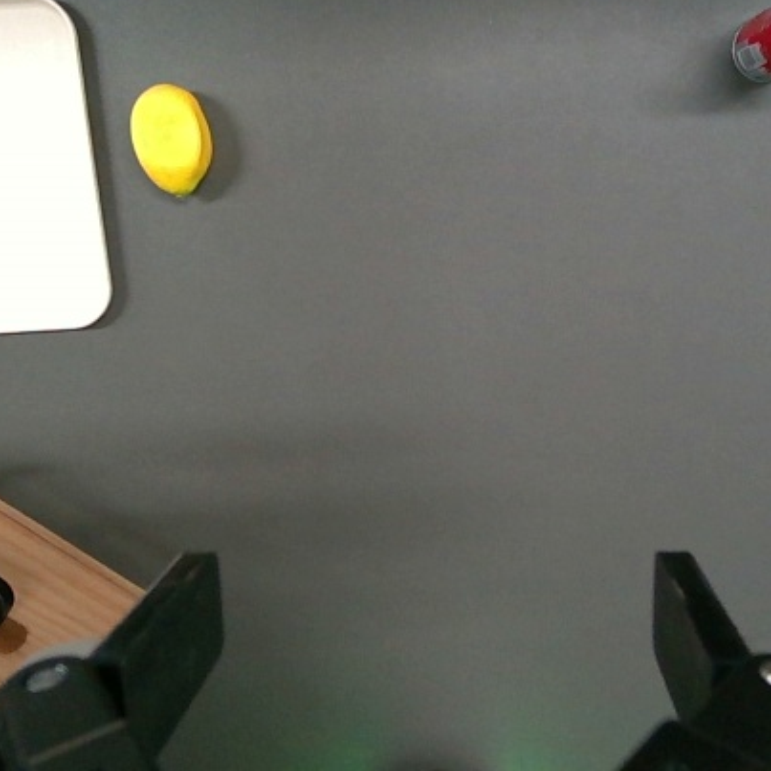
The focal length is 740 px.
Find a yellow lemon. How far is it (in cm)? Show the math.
Location: (171, 138)
Edges: (147, 89), (196, 186)
Size in the image = √((196 - 147)² + (186 - 89)²) = 109 px
Real size ≈ 8.1 cm
Depth = focal length × real size / size in the image = 740 × 8.1 / 109 = 55.0 cm
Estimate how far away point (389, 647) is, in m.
0.680
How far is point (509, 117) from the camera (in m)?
0.606
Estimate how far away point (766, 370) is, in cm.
64.5
